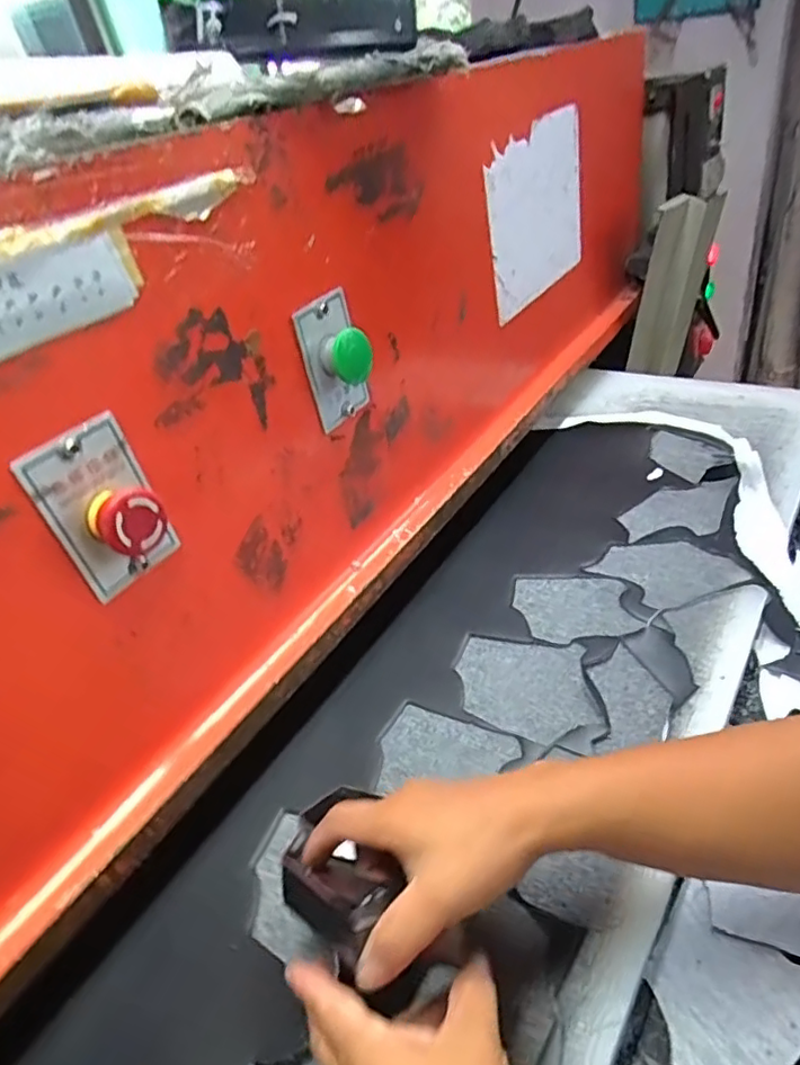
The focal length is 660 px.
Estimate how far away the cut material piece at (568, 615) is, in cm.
63.7
